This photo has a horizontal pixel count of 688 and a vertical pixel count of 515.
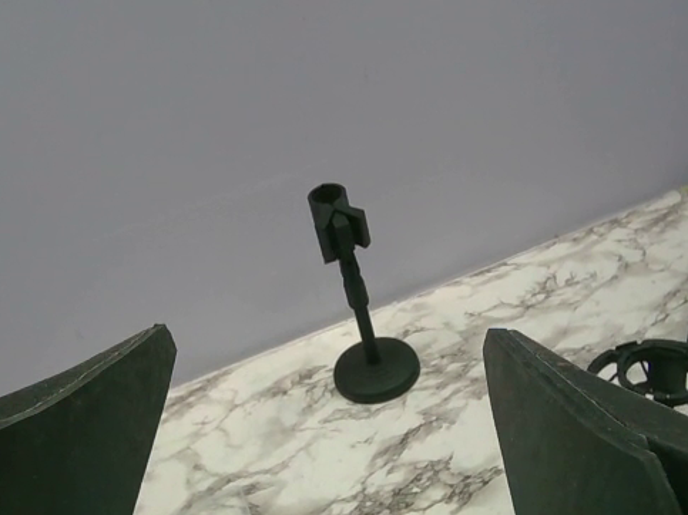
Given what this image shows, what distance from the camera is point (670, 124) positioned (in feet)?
2.860

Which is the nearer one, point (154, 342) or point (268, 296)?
point (154, 342)

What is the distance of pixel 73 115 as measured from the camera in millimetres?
602

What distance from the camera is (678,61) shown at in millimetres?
826

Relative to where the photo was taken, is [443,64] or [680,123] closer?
[443,64]

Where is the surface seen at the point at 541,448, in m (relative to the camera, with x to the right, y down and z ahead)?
(0.037, 0.036, 0.103)

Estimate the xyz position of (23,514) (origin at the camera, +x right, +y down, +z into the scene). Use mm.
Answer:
(-49, 39, 84)

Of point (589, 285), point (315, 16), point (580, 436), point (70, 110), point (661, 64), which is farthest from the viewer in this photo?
point (661, 64)

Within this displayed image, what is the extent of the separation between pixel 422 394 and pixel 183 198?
1.215ft

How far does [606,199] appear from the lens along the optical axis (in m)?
0.893

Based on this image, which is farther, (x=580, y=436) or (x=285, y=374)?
(x=285, y=374)

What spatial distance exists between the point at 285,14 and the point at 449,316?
1.428 ft

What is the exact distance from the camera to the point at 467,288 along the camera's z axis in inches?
32.24

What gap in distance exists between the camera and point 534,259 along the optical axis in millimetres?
842

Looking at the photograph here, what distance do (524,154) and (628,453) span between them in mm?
791

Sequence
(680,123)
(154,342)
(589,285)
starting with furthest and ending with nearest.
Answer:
(680,123) > (589,285) > (154,342)

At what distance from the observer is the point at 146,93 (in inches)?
24.25

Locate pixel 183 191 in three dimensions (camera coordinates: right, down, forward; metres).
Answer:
(-0.192, -0.079, 0.672)

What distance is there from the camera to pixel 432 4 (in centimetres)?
67.5

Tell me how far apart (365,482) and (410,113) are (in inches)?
17.81

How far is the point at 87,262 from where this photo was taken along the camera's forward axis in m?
0.671

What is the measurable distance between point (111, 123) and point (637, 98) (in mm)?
733

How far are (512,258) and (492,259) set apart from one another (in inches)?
1.19
